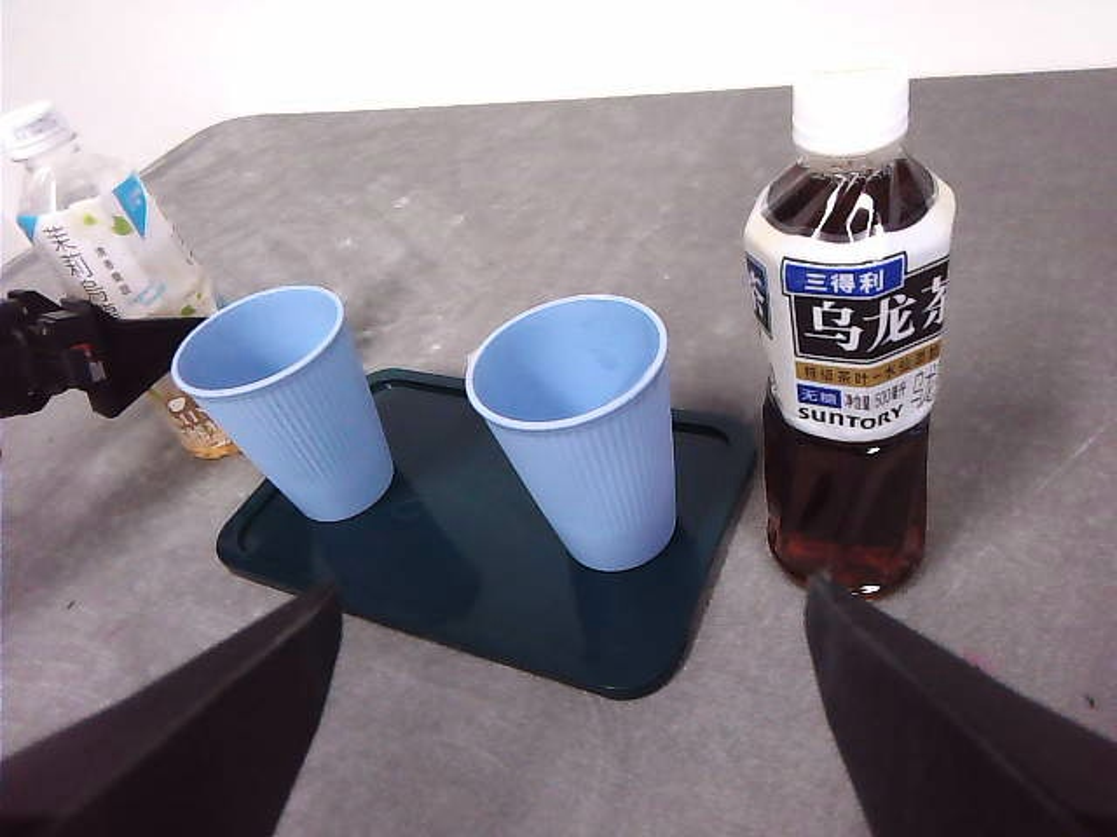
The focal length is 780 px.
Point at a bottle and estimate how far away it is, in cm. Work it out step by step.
Pixel: (847, 234)
Edges: (757, 322), (941, 338)
Apparent size = √((941 − 757)² + (338 − 322)²) = 185 px
Physical size ≈ 5.5 cm
Distance from the camera = focal length × physical size ÷ apparent size = 780 × 5.5 ÷ 185 = 23.2 cm
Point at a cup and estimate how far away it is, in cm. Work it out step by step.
Pixel: (304, 422)
Edges: (225, 307), (390, 478)
Apparent size = √((390 − 225)² + (478 − 307)²) = 238 px
Physical size ≈ 12.2 cm
Distance from the camera = focal length × physical size ÷ apparent size = 780 × 12.2 ÷ 238 = 40.0 cm
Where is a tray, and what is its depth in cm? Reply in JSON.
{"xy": [456, 562], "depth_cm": 38.8}
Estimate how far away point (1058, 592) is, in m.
0.31
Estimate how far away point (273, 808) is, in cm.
10.1
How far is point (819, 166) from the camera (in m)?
0.22
